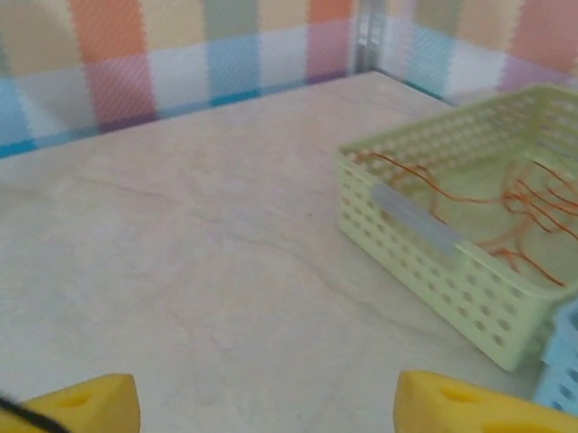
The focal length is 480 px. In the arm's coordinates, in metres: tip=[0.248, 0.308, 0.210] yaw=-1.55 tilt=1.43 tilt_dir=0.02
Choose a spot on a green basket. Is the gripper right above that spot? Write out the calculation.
Green basket: pixel (447, 250)
Where the gripper would land: below the picture
Offset right in the picture ≈ 0.119 m
Offset up in the picture ≈ 0.187 m
Picture right, in the arm's axes = (cos(yaw), sin(yaw)) = (cos(-1.55), sin(-1.55)) = (0.021, -1.000)
Picture up, in the arm's axes = (-sin(yaw), cos(yaw)) = (1.000, 0.021)
Move = offset right · picture right + offset up · picture up = 0.119 · (0.021, -1.000) + 0.187 · (1.000, 0.021) = (0.189, -0.115) m
Target = tip + move = (0.248, 0.308) + (0.189, -0.115) = (0.437, 0.193) m
Length of the move = √(0.189² + (-0.115)²) = 0.221 m
Lined up (within 0.02 m)? 0.221 ≥ 0.02, so no
